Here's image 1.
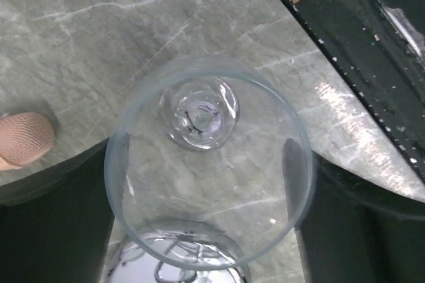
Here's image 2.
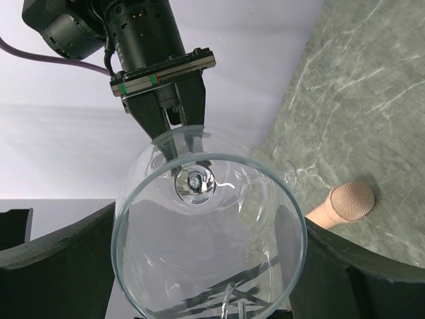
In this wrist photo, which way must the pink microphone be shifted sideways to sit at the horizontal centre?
Left
